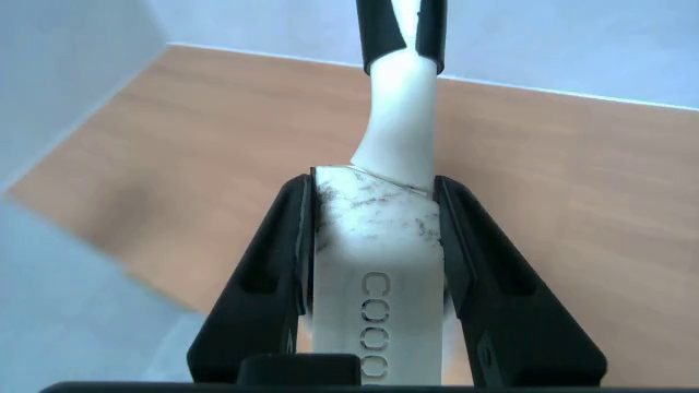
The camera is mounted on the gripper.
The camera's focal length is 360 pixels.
the surface at <477, 174> distance from lens (centimeters) = 55
distance camera to the surface at <458, 80> (centimeters) = 68
3D distance between the surface at <477, 174> and the surface at <458, 80> (centimeters) = 23
